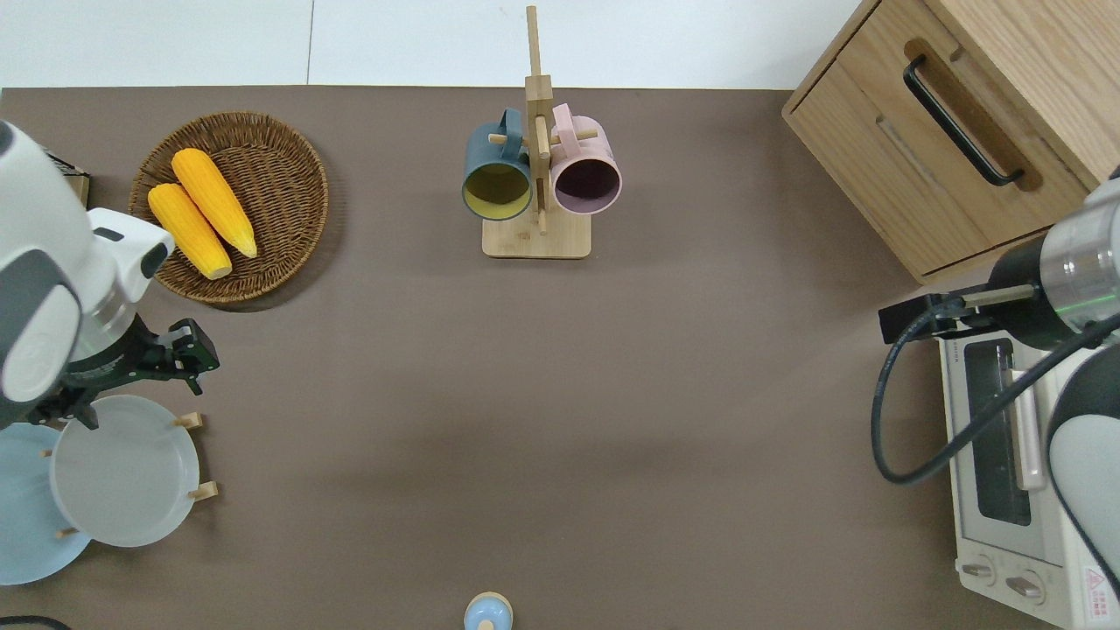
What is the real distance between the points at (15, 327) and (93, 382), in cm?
18.6
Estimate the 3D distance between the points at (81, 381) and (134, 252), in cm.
11.2
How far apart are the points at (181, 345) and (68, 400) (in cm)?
10.0
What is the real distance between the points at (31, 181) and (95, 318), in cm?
11.7
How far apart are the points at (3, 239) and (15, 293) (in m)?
0.031
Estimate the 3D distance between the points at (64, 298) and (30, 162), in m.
0.078
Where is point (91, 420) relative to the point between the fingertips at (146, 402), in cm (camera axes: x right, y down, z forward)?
-3.0, 1.2, -3.2
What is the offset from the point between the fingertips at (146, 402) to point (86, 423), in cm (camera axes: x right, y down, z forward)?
-2.9, 1.3, -3.9
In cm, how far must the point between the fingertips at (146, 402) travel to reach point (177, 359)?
6.6
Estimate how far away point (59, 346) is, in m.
0.359
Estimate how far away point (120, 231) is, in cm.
47.3
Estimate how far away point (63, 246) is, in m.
0.373
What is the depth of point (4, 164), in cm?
32.6
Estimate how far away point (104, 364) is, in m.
0.471
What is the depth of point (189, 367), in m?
0.579
